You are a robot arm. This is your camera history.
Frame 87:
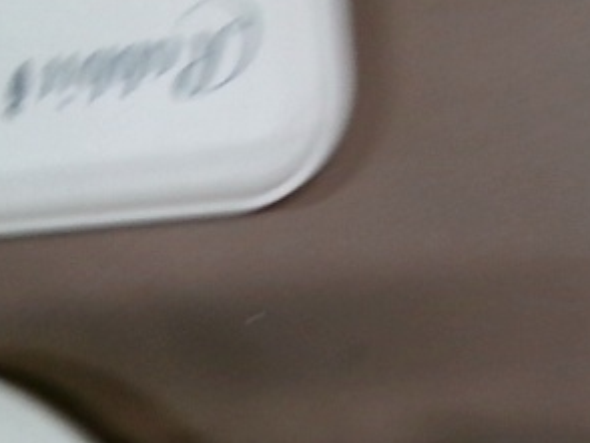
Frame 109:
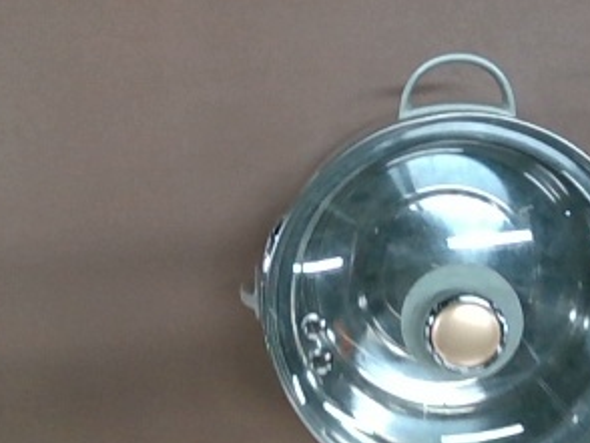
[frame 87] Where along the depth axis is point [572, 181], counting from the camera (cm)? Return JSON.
{"value_cm": 19.1}
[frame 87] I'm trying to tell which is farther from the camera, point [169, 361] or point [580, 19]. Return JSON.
{"value": "point [169, 361]"}
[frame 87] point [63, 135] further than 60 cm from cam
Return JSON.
{"value": false}
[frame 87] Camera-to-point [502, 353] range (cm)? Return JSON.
{"value_cm": 19.9}
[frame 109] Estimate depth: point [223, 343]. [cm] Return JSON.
{"value_cm": 62.1}
